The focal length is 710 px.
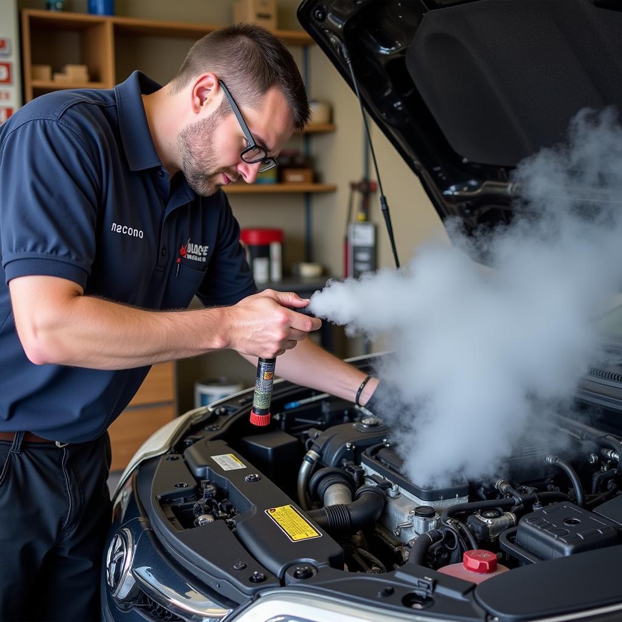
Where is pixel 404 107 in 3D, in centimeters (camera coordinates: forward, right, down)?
(178, 23, -51)

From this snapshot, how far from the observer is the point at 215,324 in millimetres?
1355

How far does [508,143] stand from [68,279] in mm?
1099

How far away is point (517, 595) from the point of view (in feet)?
3.17

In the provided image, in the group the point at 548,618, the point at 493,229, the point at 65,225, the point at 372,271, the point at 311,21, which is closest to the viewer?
the point at 548,618

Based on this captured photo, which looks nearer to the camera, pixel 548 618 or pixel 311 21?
pixel 548 618

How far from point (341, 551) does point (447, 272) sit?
78 cm

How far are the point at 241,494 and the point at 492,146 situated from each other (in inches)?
41.5

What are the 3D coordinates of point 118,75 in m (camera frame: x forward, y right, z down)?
(4.28, -1.17, -1.43)

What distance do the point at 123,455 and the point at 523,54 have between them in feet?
10.4

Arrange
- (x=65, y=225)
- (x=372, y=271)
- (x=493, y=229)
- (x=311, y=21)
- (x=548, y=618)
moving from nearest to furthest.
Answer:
(x=548, y=618) → (x=65, y=225) → (x=311, y=21) → (x=493, y=229) → (x=372, y=271)

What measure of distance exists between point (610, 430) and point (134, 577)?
108 centimetres

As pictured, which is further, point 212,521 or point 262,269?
point 262,269

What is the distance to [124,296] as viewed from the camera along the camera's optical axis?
1524mm

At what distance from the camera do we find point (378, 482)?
1.48m

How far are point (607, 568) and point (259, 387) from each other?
28.6 inches

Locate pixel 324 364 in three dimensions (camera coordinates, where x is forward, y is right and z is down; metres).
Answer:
(1.83, 0.03, 0.14)

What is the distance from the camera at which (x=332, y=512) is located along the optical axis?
133 centimetres

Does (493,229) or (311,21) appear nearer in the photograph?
(311,21)

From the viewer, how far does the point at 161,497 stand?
4.68 feet

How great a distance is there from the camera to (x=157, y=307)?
1713 millimetres

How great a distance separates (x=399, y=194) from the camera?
3.86m

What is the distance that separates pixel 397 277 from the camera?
5.18 ft
